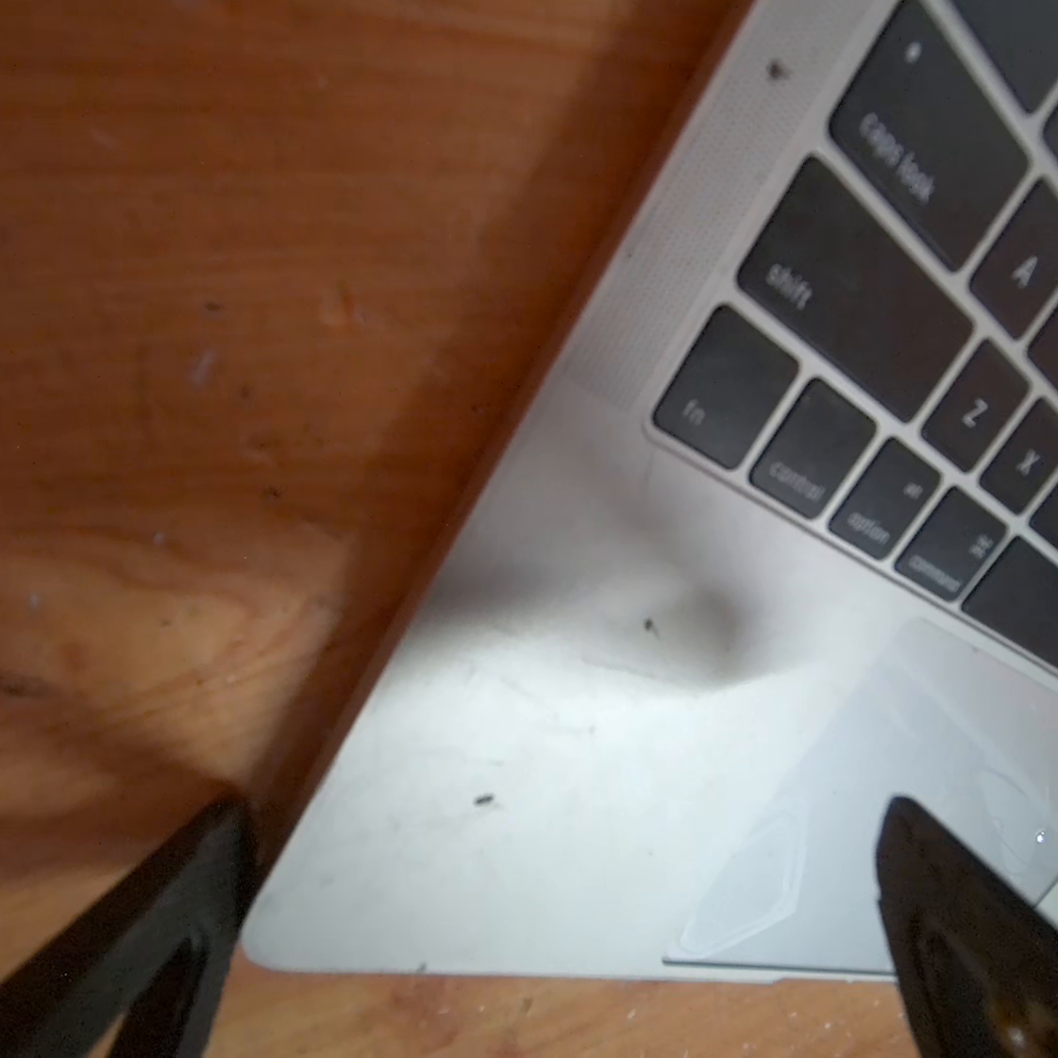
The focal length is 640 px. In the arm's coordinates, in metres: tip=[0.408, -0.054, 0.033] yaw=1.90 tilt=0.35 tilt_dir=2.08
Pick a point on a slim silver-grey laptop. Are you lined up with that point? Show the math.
Slim silver-grey laptop: pixel (964, 505)
Where the gripper would land: (541, 793)
Error right in the image ~ 0.075 m
Error up in the image ~ 0.037 m
Image right, in the arm's axes = (cos(yaw), sin(yaw)) = (cos(1.90), sin(1.90)) = (-0.323, 0.946)
Image up, in the arm's axes = (-sin(yaw), cos(yaw)) = (-0.946, -0.323)
Move = error right * image right + error up * image up = 0.075 * (-0.323, 0.946) + 0.037 * (-0.946, -0.323) = (-0.059, 0.059) m
Target = tip + move = (0.408, -0.054) + (-0.059, 0.059) = (0.349, 0.005) m
Length of the move = sqrt((-0.059)**2 + 0.059**2) = 0.083 m
Lined up (within 0.02 m)? 0.083 >= 0.02, so no
